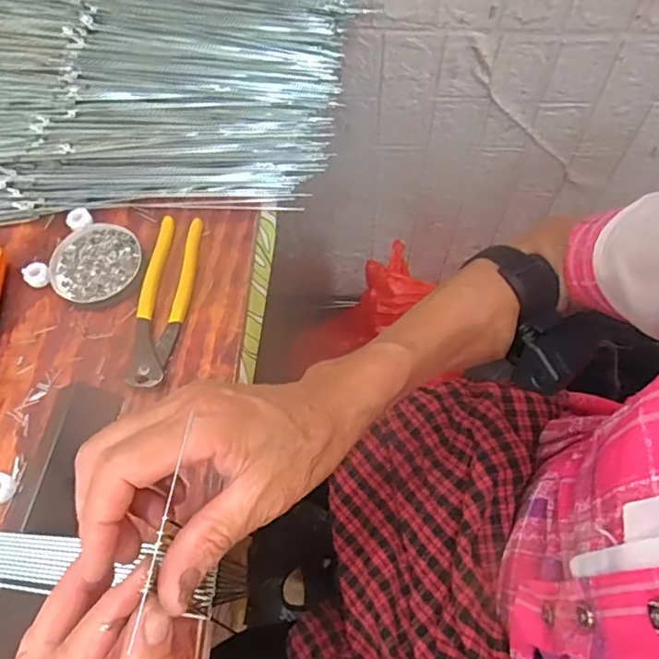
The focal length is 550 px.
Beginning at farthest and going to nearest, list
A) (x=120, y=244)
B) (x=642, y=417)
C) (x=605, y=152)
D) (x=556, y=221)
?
(x=556, y=221)
(x=605, y=152)
(x=120, y=244)
(x=642, y=417)

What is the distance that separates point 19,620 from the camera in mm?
361

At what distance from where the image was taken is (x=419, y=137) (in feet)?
2.82

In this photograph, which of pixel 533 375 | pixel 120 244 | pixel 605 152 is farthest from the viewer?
pixel 605 152

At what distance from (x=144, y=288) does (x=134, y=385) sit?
0.302 feet

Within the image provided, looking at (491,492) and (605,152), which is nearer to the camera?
(491,492)

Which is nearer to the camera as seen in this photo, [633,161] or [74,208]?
[74,208]

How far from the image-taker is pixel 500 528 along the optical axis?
1.520 feet

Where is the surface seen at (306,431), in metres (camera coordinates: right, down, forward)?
(-0.011, 0.049, 0.266)

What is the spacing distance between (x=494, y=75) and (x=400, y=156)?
0.20m

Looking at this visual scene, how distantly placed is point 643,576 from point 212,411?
210mm

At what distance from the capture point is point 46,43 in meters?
0.55

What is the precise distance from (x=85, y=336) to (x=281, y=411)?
286mm

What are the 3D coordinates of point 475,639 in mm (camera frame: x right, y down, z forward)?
(109, 230, 407)

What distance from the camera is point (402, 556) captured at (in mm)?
512

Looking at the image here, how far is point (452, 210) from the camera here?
40.34 inches

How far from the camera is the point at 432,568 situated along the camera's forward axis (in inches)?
18.85

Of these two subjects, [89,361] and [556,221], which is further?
[556,221]

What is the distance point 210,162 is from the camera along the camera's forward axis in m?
0.54

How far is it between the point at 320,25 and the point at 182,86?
0.513 ft

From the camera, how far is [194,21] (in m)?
0.57

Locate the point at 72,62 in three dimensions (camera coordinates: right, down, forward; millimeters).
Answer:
(-258, -268, 550)

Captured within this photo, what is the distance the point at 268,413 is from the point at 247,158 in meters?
0.36
